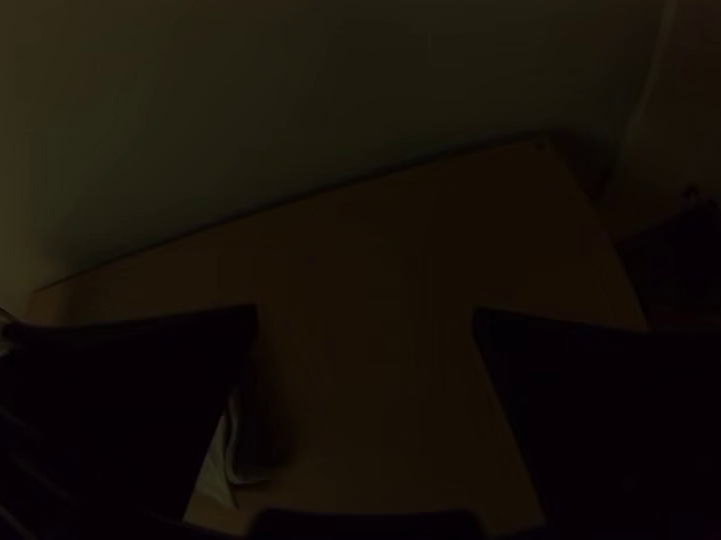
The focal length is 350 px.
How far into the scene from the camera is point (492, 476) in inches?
11.19

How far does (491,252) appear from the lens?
1.254 ft

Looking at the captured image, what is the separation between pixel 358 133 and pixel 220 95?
18.8cm

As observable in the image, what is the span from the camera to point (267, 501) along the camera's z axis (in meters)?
0.319

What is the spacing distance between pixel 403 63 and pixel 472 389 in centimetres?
37.1

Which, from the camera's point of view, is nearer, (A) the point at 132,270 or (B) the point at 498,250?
(B) the point at 498,250

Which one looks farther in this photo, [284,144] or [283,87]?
[284,144]

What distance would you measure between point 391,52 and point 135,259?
0.535m

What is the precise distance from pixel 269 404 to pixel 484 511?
263 mm

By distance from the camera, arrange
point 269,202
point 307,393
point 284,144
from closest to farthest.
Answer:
point 307,393 < point 284,144 < point 269,202

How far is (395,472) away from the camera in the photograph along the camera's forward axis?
309 millimetres

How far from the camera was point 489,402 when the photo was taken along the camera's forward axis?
0.318 meters

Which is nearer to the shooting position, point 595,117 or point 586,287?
point 586,287

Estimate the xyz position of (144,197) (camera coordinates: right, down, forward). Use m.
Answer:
(-0.334, -0.102, 0.448)

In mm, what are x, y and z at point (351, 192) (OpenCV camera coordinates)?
(-12, -107, 466)

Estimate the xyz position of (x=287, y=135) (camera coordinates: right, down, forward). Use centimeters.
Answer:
(-9.4, -17.1, 41.1)

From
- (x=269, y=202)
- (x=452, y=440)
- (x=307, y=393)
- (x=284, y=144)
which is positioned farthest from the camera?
(x=269, y=202)

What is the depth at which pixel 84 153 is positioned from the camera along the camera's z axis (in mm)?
343

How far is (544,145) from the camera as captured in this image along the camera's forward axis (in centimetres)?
42.1

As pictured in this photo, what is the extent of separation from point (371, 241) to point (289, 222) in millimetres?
123

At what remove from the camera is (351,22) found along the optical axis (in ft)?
0.950

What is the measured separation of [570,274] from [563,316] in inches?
2.04

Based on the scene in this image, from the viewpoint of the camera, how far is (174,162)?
1.328ft
